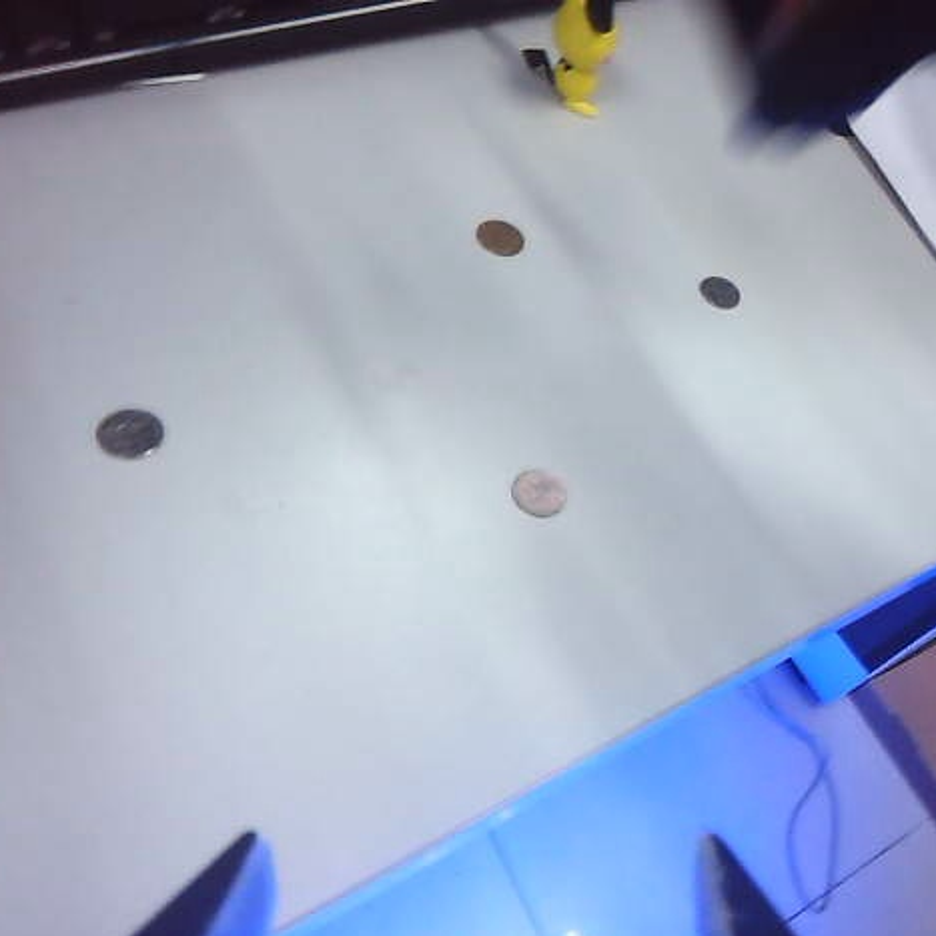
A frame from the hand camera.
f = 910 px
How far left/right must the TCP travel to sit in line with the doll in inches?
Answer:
0.5 in to the right
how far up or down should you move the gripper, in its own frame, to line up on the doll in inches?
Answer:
2.0 in up
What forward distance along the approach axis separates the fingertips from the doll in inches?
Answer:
15.7 in
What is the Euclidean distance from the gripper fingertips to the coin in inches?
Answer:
12.6 in
